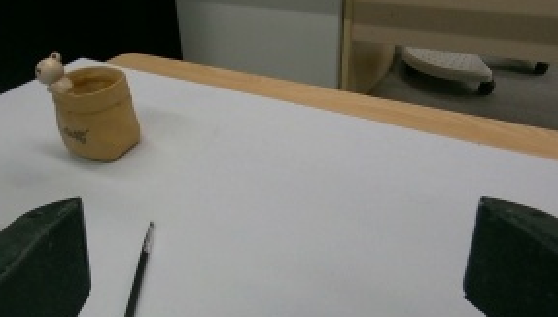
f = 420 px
[request] Pixel x=323, y=78 vs pixel x=335, y=133: is the first one nearer the camera? Reply YES or NO.
[reply] NO
[request] Find the depth of pixel x=502, y=10. Roughly is fine.
[reply] It's about 131 cm away.
[request] I'd like the distance from the camera to pixel x=403, y=312. Roughly is fine.
[reply] I'd estimate 27 cm.
[request] How far does pixel x=385, y=131 lie from the point of view of this shot? Roughly is fine.
[reply] Pixel x=385, y=131 sits about 45 cm away.
[request] how far away is pixel x=387, y=249 from the camera in this shot
Roughly is fine.
[reply] Somewhere near 31 cm.
[request] Determine whether pixel x=6, y=72 is positioned at a distance of less than 200 cm from the camera. Reply YES or NO.
[reply] YES
[request] How far from pixel x=403, y=312 is pixel x=335, y=133? Roughly is fine.
[reply] Just about 23 cm.
